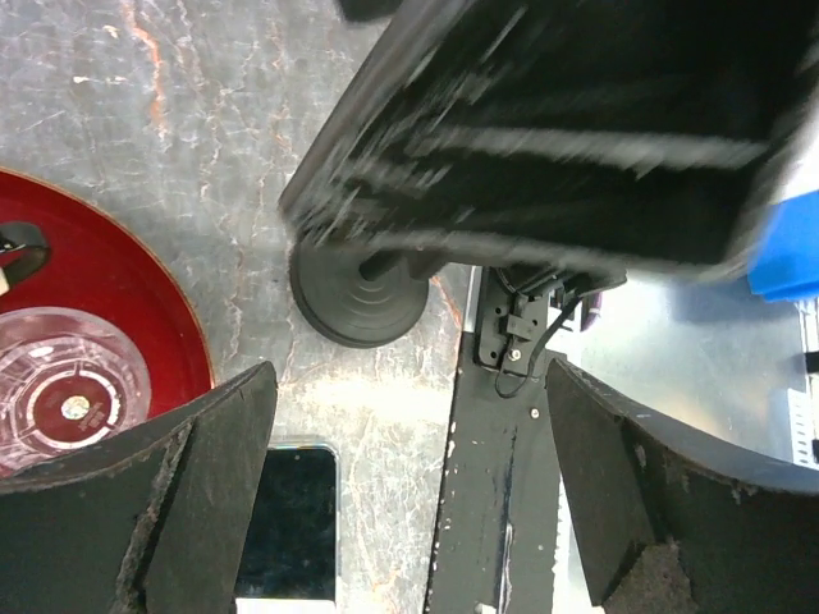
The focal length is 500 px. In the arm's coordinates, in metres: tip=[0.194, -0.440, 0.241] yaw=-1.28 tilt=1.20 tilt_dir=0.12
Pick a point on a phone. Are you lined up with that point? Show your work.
Phone: at (288, 568)
Where the gripper would land if lowered vertically: (283, 421)
Error right in the picture ≈ 0.007 m
Error up in the picture ≈ -0.094 m
Picture right, in the arm's axes = (cos(yaw), sin(yaw)) = (cos(-1.28), sin(-1.28)) = (0.287, -0.958)
Picture up, in the arm's axes = (-sin(yaw), cos(yaw)) = (0.958, 0.287)
Move = error right · picture right + error up · picture up = 0.007 · (0.287, -0.958) + (-0.094) · (0.958, 0.287) = (-0.088, -0.034) m
New position = tip + move = (0.194, -0.440) + (-0.088, -0.034) = (0.106, -0.474) m
Length of the move = √((-0.088)² + (-0.034)²) = 0.094 m
Lined up (within 0.02 m)? 0.094 ≥ 0.02, so no
